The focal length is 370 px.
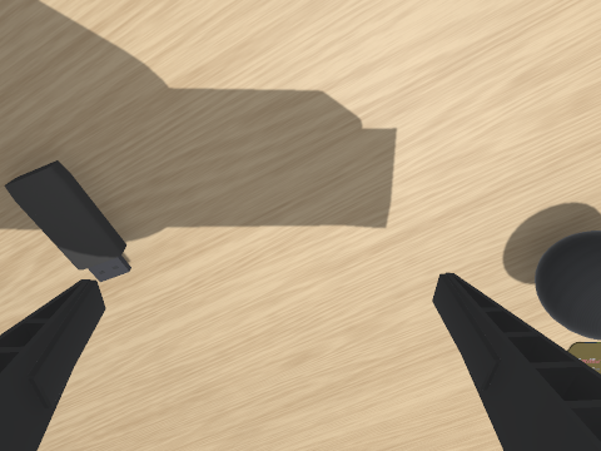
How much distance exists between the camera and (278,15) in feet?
0.360

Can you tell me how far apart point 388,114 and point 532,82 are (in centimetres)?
5.0

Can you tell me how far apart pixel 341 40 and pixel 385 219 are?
0.070m

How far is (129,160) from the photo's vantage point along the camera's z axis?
130mm

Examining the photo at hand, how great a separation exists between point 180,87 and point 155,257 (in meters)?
0.071

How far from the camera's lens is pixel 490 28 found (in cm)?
11.6

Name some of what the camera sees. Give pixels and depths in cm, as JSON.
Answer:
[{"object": "plug", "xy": [70, 219], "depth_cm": 13.2}]

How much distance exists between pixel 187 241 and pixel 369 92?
0.091m

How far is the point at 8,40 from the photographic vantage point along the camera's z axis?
0.355ft

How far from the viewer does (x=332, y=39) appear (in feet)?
0.375

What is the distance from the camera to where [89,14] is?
106 mm

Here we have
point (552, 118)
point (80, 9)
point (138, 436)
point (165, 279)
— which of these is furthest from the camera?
point (138, 436)

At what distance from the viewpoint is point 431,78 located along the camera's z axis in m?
0.123

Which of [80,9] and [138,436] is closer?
[80,9]

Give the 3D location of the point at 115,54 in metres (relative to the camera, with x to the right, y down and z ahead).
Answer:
(-0.057, -0.053, 0.112)

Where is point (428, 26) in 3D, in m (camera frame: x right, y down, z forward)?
(0.040, -0.062, 0.114)

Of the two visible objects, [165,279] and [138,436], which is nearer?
[165,279]

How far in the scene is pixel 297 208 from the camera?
14.6 centimetres
